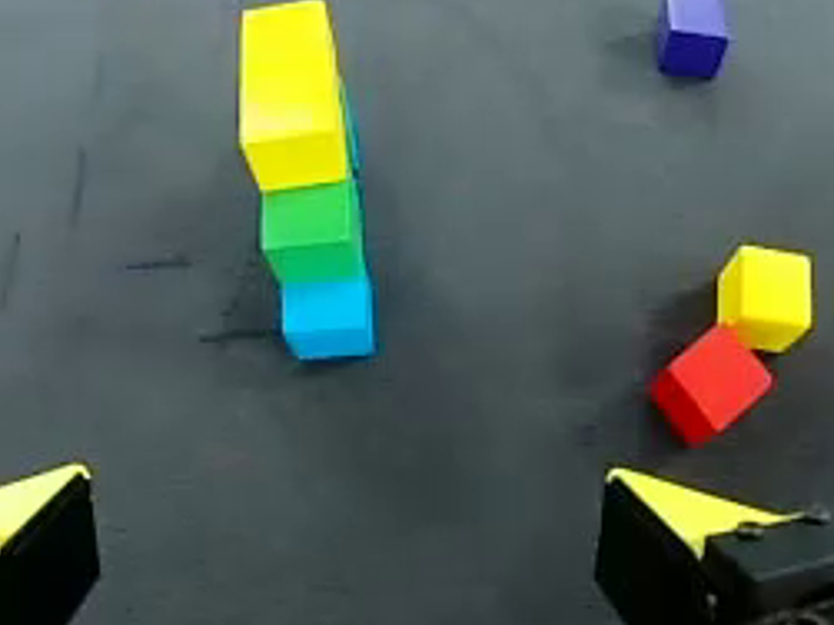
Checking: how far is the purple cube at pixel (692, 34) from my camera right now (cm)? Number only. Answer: 29.1
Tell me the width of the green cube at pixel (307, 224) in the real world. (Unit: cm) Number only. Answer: 3.3
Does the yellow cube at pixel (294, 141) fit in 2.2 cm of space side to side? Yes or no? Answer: No.
